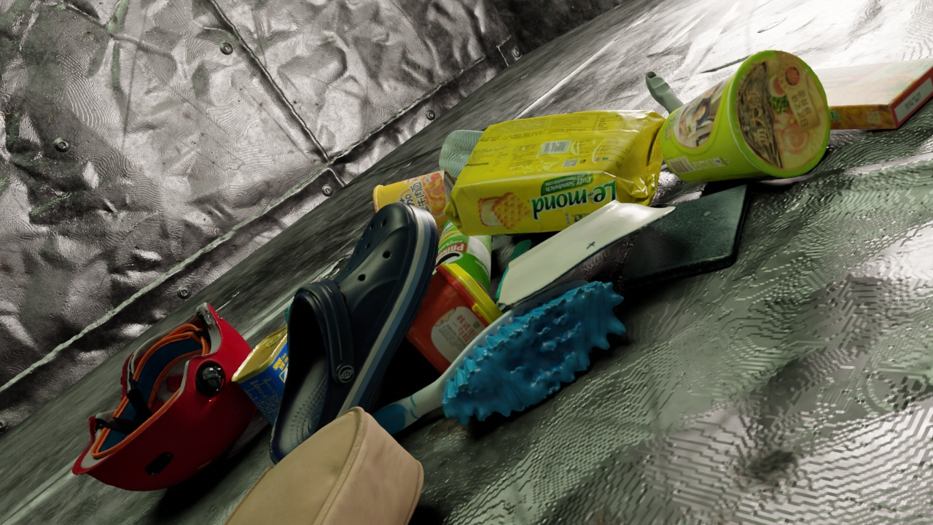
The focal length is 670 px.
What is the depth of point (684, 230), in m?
0.579
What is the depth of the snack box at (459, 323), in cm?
61.8
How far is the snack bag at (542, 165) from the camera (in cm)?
75.0
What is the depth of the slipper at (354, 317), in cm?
58.0
